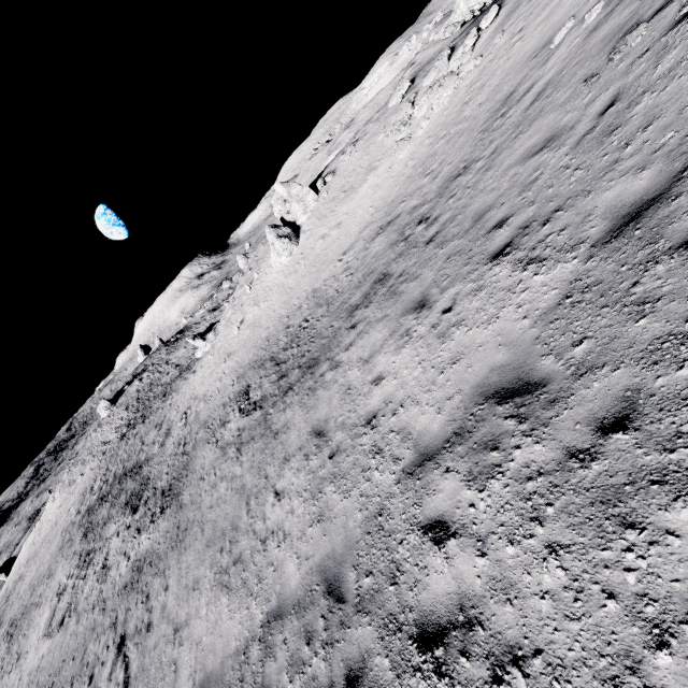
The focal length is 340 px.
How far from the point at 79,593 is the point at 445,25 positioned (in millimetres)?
52140

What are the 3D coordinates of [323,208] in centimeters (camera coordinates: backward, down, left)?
(-2452, -969, 149)

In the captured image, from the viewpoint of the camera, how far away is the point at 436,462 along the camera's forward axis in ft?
16.3

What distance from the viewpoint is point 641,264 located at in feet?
12.1

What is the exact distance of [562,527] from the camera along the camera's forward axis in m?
2.98

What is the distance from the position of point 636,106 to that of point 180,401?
1403 inches

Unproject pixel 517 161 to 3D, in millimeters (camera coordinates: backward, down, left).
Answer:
(-7902, -4186, -3988)

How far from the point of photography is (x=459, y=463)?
14.9ft

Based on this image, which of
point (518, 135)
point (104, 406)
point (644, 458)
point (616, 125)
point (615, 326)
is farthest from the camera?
point (104, 406)

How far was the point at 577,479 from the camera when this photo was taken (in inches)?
121

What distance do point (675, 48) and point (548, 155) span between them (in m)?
2.02

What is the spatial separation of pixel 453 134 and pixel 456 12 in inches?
1178

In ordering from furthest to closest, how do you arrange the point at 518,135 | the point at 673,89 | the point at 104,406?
the point at 104,406, the point at 518,135, the point at 673,89

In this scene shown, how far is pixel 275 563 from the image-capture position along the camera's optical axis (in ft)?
24.6

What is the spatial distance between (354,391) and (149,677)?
9386 mm

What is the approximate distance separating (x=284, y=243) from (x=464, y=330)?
69.8ft

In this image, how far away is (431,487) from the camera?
4.79 metres

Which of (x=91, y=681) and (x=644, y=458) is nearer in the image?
(x=644, y=458)

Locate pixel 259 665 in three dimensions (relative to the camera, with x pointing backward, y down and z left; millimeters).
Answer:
(-5957, 5575, 1461)

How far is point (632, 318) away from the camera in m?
3.43

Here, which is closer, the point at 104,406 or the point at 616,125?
the point at 616,125

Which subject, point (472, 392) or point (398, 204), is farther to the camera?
point (398, 204)

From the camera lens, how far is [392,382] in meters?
7.44
